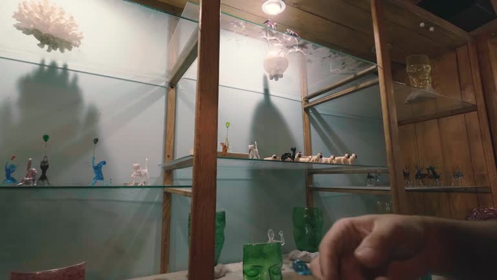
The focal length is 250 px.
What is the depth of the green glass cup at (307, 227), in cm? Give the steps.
Edge pixels: (307, 207), (308, 251)
Physical size ~ 19.1 cm
Size in the image = sqrt((308 - 307)**2 + (251 - 207)**2) = 44 px
Distance from the camera = focal length * physical size / size in the image = 250 * 19.1 / 44 = 108.5 cm
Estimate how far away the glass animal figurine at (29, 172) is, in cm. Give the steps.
Edge pixels: (31, 158), (19, 185)
Physical size ~ 8.6 cm
Size in the image = sqrt((31 - 19)**2 + (185 - 158)**2) = 30 px
Distance from the camera = focal length * physical size / size in the image = 250 * 8.6 / 30 = 71.7 cm
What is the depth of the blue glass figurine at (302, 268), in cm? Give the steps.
Edge pixels: (292, 267), (309, 267)
Physical size ~ 6.2 cm
Size in the image = 309 - 292 = 17 px
Distance from the camera = focal length * physical size / size in the image = 250 * 6.2 / 17 = 91.2 cm
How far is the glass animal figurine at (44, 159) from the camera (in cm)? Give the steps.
Edge pixels: (43, 134), (43, 184)
Physical size ~ 14.9 cm
Size in the image = 184 - 134 = 50 px
Distance from the camera = focal length * physical size / size in the image = 250 * 14.9 / 50 = 74.5 cm
